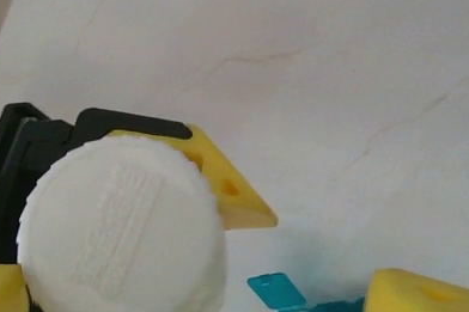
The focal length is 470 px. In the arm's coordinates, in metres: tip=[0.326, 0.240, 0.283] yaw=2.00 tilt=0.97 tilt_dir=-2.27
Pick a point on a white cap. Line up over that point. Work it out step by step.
White cap: at (122, 260)
Spot straight below the gripper: (197, 289)
Offset right in the image ~ -0.008 m
Offset up in the image ~ 0.005 m
Image right, in the arm's axes = (cos(yaw), sin(yaw)) = (cos(2.00), sin(2.00)) = (-0.416, 0.909)
Image up, in the arm's axes = (-sin(yaw), cos(yaw)) = (-0.909, -0.416)
Move = offset right * image right + offset up * image up = -0.008 * (-0.416, 0.909) + 0.005 * (-0.909, -0.416) = (-0.001, -0.009) m
Target = tip + move = (0.326, 0.240) + (-0.001, -0.009) = (0.325, 0.231) m
Length of the move = sqrt((-0.001)**2 + (-0.009)**2) = 0.009 m
Lined up before the move (within 0.02 m)? 0.009 < 0.02, so yes
